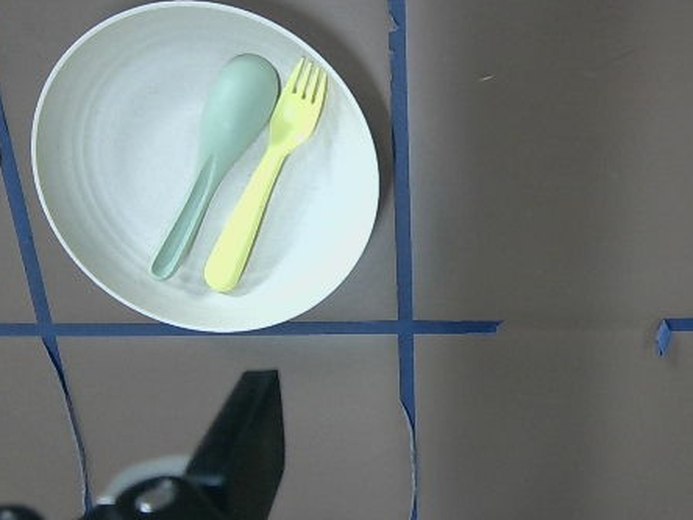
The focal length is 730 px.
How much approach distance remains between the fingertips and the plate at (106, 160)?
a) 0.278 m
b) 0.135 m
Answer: a
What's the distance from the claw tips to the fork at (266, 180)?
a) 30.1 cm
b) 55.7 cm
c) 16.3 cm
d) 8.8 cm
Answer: a
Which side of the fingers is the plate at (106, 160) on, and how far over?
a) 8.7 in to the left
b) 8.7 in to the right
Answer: a
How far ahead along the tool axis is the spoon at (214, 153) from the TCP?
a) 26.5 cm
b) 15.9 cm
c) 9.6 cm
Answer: a
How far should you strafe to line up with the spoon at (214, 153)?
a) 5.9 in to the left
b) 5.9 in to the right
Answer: a
